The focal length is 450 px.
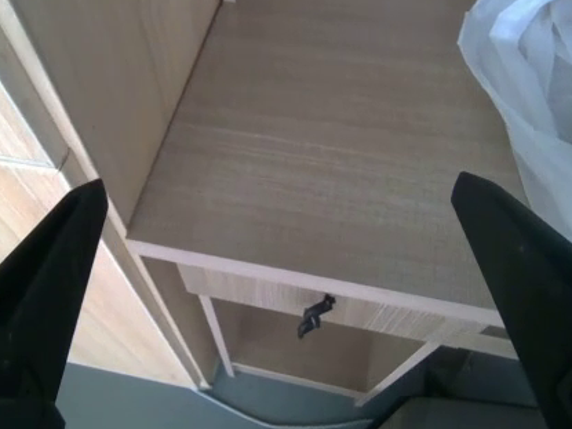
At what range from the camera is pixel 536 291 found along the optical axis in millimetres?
100

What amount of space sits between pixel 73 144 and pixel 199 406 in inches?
31.28

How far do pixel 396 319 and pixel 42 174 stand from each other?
32.9cm

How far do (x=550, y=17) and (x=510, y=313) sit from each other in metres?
0.480

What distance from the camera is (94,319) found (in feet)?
1.800

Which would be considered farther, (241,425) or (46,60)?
(241,425)

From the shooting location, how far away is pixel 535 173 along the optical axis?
36.8 cm

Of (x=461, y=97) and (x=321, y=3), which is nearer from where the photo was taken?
(x=461, y=97)

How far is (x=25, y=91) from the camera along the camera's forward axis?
0.221 metres

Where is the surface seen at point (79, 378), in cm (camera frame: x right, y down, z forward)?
(-44.4, 35.4, 93.3)

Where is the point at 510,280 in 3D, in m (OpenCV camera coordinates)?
(0.050, 0.015, 0.109)

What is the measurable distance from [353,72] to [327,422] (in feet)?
2.388

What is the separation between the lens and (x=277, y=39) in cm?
48.7

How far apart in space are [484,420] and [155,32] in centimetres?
92.1

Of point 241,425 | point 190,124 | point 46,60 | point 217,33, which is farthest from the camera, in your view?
point 241,425

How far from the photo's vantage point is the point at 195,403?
928mm

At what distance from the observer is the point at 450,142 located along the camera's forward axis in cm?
42.4

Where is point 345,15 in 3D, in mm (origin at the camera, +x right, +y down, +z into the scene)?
(64, -219, 506)

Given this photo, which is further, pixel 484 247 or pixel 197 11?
pixel 197 11

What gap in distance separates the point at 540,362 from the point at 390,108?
371 mm

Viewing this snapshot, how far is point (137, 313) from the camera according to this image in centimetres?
49.0

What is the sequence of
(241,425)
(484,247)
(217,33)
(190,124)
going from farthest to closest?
(241,425) → (217,33) → (190,124) → (484,247)

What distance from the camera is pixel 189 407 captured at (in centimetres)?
92.3
